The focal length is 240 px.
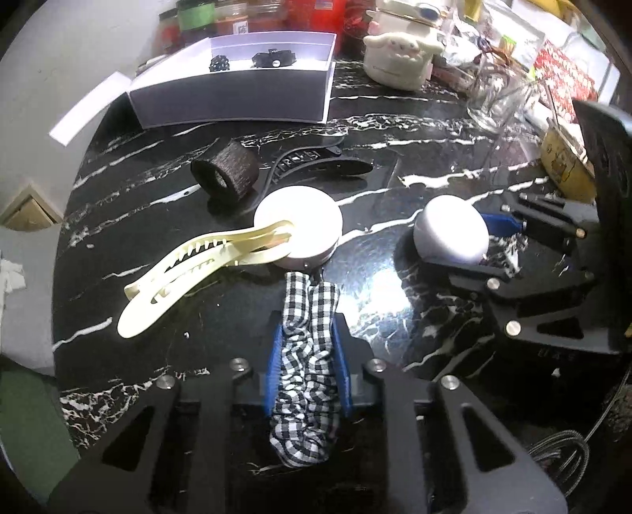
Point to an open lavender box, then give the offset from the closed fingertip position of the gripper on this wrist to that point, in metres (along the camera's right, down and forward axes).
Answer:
(233, 95), offset (-0.072, -0.187, 0.060)

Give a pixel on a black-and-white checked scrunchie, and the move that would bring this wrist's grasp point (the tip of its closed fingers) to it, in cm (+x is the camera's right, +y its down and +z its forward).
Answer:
[306, 380], offset (0.0, 2.2, -3.3)

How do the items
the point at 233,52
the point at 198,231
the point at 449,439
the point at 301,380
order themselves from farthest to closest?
the point at 233,52, the point at 198,231, the point at 301,380, the point at 449,439

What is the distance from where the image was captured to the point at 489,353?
121 mm

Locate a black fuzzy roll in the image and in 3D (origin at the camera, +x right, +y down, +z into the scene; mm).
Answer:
(225,168), at (-49, -51, 134)

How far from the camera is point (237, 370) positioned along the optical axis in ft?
0.248

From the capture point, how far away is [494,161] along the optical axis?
22.0 centimetres

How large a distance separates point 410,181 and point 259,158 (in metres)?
0.128

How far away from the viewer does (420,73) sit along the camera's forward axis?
0.773ft

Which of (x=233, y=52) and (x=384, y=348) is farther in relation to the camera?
(x=233, y=52)

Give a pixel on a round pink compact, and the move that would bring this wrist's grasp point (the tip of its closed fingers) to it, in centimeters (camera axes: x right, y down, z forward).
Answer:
(298, 225), offset (-0.5, -5.0, 0.1)

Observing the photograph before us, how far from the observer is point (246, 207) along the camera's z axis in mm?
165

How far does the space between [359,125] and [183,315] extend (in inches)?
9.03

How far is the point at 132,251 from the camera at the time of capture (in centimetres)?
14.6

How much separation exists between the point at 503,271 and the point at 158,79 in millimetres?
394

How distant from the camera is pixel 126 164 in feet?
0.626

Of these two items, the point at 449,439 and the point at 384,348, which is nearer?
the point at 449,439

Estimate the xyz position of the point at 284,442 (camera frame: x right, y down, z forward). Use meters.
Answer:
(-0.010, 0.081, 0.081)

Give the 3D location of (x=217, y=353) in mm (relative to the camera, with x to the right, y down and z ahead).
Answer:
(-50, 55, 120)

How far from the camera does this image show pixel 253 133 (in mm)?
207

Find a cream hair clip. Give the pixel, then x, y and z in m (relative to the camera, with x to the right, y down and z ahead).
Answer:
[198, 265], at (-0.059, 0.006, 0.122)

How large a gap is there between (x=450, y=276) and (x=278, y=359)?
0.099 meters
